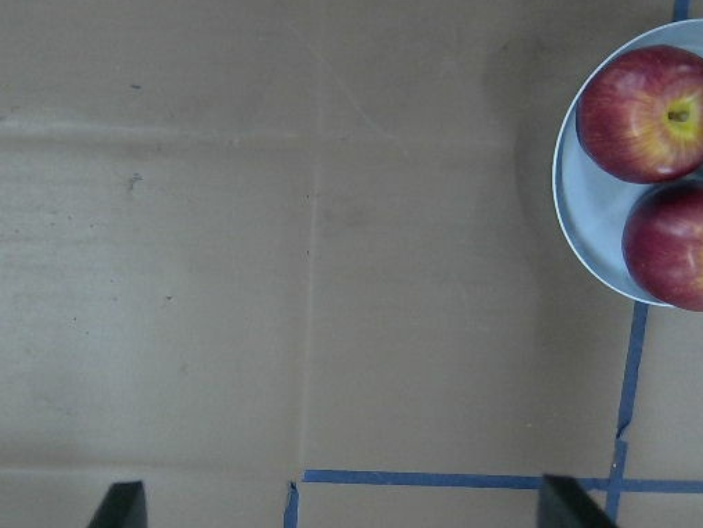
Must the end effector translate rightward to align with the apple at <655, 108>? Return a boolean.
true
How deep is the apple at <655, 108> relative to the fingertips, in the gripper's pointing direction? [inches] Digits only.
8.3
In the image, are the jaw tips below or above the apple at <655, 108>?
below
